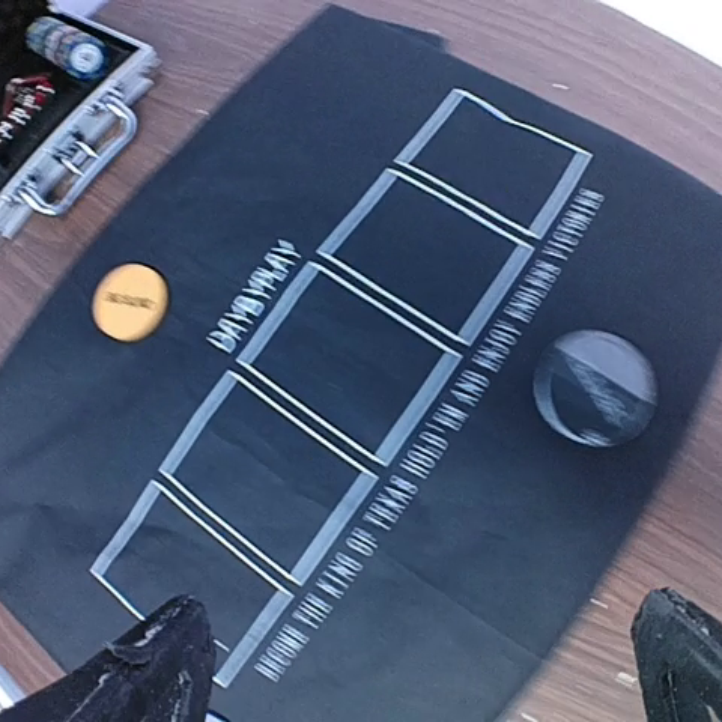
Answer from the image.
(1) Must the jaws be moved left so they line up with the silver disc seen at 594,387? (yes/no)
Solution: no
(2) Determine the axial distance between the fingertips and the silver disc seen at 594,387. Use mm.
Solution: Around 169 mm to go.
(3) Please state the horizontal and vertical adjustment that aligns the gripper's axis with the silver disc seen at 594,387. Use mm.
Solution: Shift 93 mm right and 31 mm down.
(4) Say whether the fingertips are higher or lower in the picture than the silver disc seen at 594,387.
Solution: The fingertips are lower in the picture.
